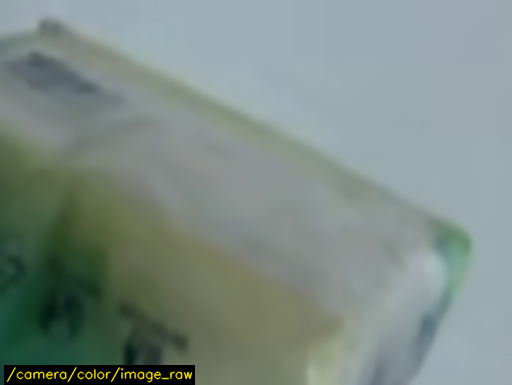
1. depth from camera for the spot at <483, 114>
~201 mm.
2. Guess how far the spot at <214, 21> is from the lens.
~198 mm.
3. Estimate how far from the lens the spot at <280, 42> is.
~199 mm.
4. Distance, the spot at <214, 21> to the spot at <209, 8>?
~3 mm.
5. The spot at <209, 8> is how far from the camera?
~196 mm.
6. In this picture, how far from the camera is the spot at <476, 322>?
~243 mm.
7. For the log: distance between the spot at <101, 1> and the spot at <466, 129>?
~96 mm.
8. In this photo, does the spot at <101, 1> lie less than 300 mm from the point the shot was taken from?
Yes.
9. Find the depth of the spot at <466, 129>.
~204 mm.
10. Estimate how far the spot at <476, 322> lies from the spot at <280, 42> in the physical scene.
~106 mm.
